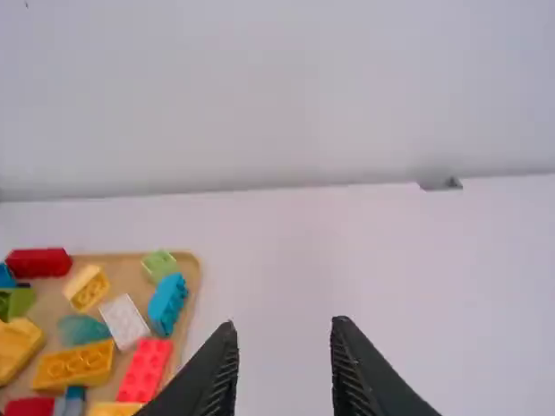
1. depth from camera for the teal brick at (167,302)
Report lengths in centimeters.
35.4 centimeters
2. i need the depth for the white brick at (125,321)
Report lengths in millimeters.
359 millimeters
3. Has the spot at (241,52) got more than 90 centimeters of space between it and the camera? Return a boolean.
False
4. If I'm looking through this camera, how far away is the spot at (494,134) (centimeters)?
55.2 centimeters
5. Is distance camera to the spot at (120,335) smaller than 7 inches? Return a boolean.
False
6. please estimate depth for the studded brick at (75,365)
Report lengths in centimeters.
31.3 centimeters
